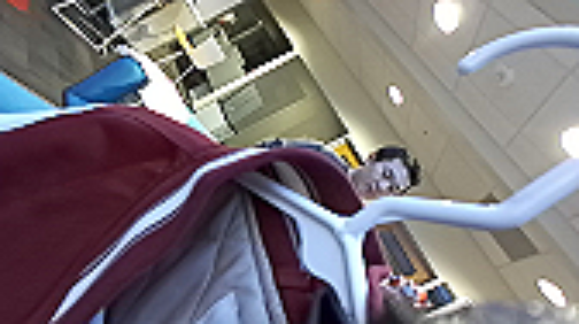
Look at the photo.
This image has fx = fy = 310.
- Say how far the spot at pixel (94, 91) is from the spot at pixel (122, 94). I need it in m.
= 0.12
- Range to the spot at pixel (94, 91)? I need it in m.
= 1.45
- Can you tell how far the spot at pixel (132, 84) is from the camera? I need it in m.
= 1.50
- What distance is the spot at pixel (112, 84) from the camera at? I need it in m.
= 1.46
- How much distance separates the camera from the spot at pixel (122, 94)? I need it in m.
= 1.50
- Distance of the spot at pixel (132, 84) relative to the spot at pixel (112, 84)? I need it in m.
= 0.09
